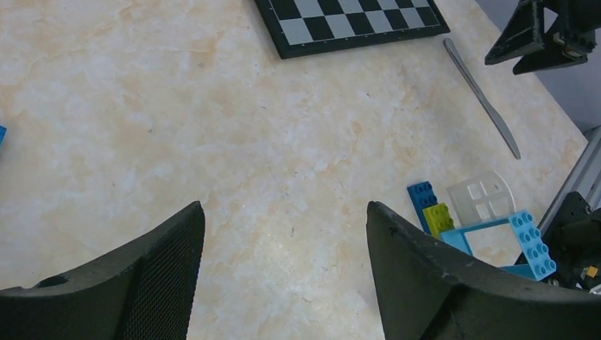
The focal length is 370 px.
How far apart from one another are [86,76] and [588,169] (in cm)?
78.4

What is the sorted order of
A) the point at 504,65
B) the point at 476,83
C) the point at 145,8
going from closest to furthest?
the point at 145,8
the point at 476,83
the point at 504,65

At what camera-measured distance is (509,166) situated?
0.583 m

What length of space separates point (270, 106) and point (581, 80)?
2.068 ft

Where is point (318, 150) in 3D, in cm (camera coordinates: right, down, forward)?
(2.0, -2.3, 44.2)

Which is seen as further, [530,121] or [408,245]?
[530,121]

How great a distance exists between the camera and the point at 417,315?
0.093m

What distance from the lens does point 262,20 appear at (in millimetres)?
472

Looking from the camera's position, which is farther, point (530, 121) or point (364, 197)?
point (530, 121)

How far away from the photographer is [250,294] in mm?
356

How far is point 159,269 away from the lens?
0.096 metres

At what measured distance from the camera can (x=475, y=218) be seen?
0.439 meters

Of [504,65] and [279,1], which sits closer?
[279,1]

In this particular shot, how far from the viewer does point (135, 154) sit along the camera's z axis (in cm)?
35.2

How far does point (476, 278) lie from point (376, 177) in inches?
15.49

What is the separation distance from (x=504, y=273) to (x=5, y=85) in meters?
0.405

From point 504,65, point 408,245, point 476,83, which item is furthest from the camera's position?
point 504,65

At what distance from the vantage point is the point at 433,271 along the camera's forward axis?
0.083 metres

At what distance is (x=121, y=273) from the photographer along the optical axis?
7.8cm

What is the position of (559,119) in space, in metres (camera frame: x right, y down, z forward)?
(0.467, -0.092, 0.685)

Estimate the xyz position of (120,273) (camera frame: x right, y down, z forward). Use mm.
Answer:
(-38, 22, 78)

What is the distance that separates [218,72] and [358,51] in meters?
0.213

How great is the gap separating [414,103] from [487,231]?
7.97 inches
